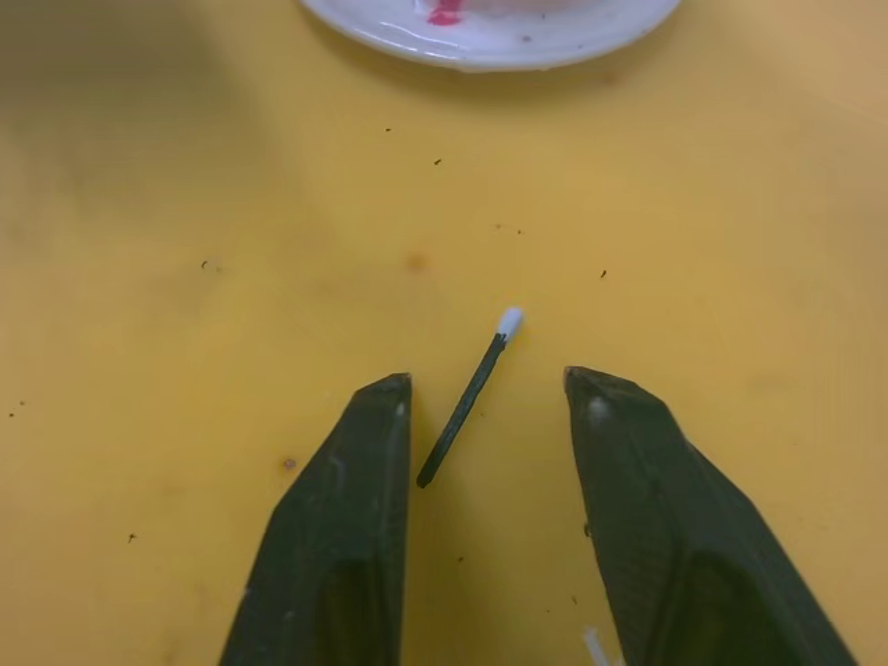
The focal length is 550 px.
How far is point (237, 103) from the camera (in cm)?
13.8
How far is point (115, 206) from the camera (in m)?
0.12
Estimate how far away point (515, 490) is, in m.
0.10
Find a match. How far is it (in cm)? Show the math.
Pixel: (471, 396)
Opposite edges: (423, 487), (518, 308)
Size in the image = sqrt((518 - 423)^2 + (487 - 308)^2) = 203 px
Physical size: about 4.2 cm
Distance from the camera = focal length * physical size / size in the image = 550 * 4.2 / 203 = 11.4 cm
